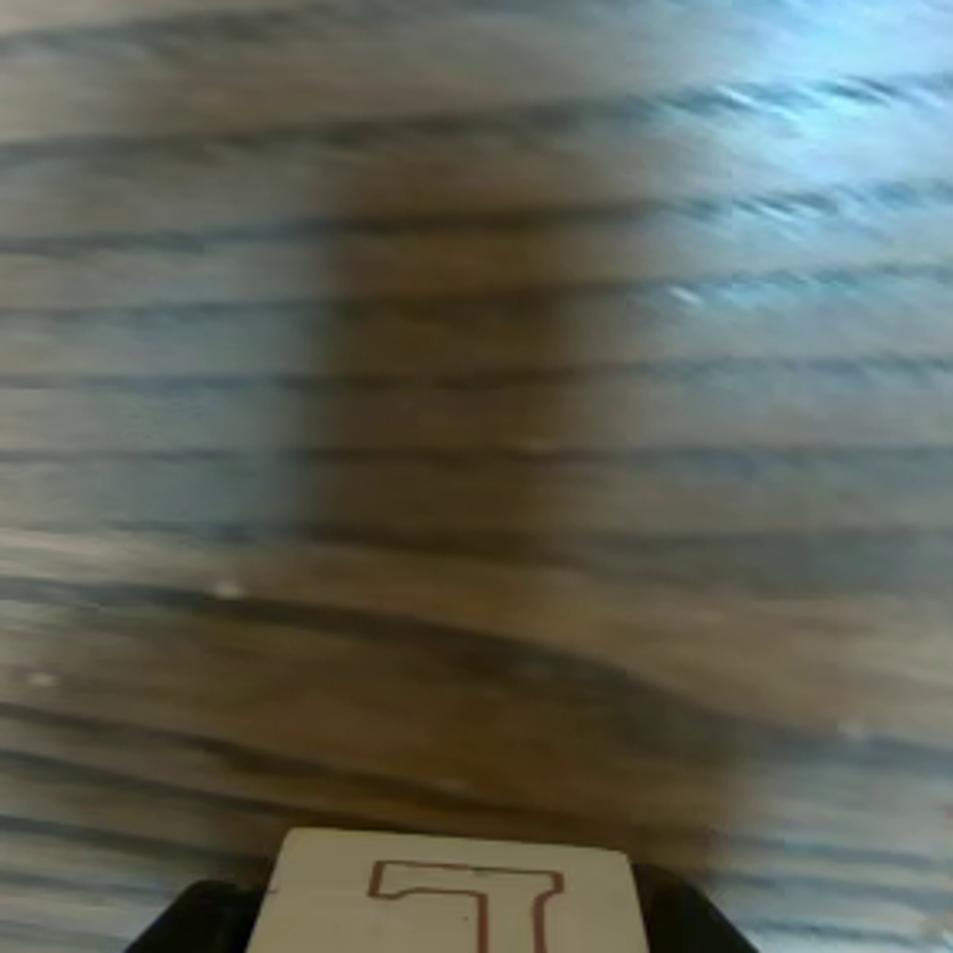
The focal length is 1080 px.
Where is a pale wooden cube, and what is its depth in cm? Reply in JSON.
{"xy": [433, 938], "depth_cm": 8.4}
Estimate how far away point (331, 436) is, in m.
0.088
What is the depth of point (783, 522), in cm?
8.7
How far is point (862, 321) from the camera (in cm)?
8.2
